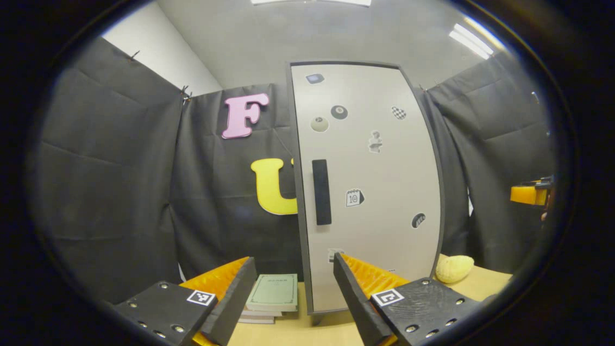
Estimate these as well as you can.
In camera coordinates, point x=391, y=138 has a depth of 42 centimeters.
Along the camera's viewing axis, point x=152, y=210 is 57 centimeters out.
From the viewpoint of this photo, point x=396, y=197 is 39 centimeters away.
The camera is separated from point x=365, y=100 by 43 centimeters.
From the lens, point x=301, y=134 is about 41 centimeters away.
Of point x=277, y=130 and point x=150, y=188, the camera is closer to point x=150, y=188.
